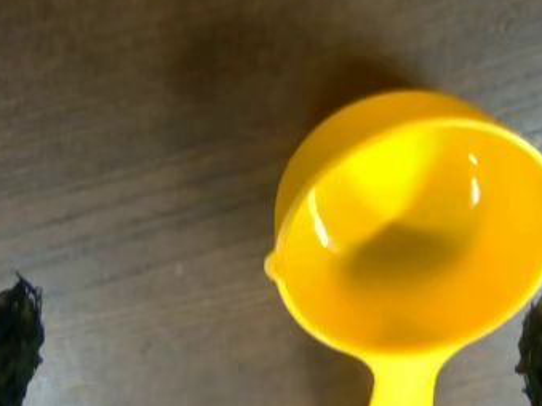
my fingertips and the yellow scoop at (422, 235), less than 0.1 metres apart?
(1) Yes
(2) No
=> 1
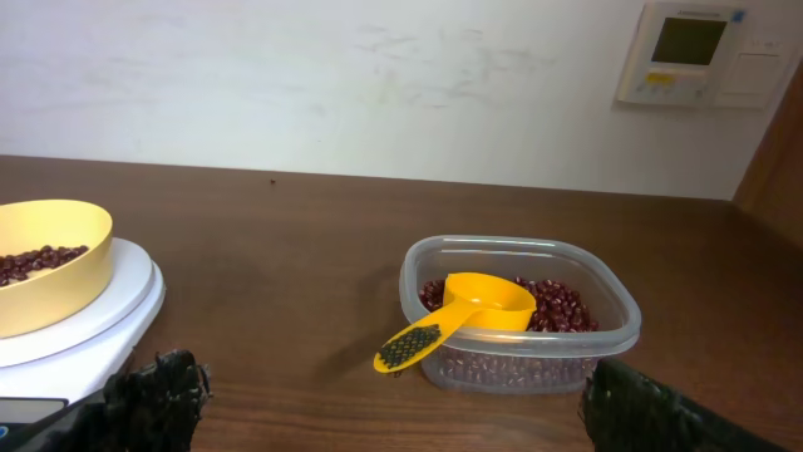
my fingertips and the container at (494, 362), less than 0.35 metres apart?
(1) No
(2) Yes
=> 2
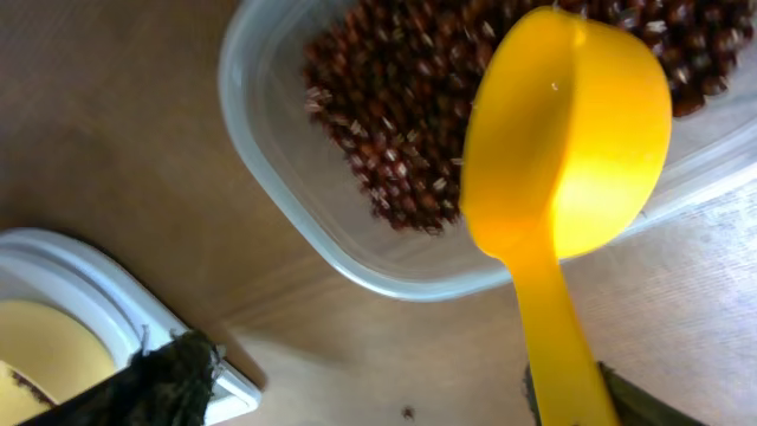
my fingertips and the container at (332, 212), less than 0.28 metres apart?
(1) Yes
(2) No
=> 1
